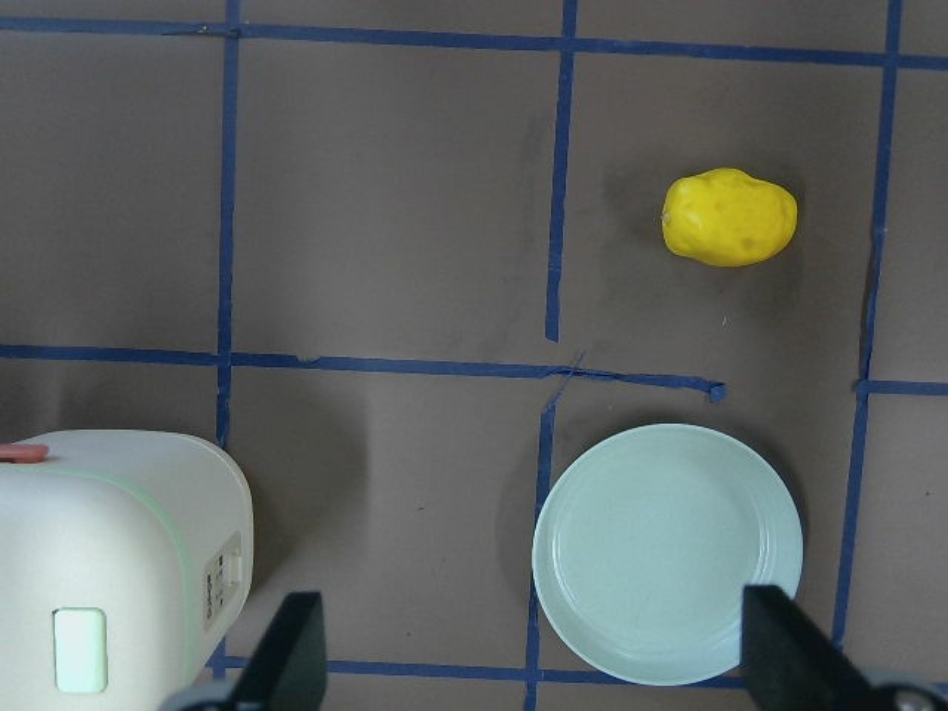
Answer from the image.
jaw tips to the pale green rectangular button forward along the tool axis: 0.17 m
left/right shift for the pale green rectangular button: Left 0.21 m
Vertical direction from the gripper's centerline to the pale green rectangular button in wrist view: Down
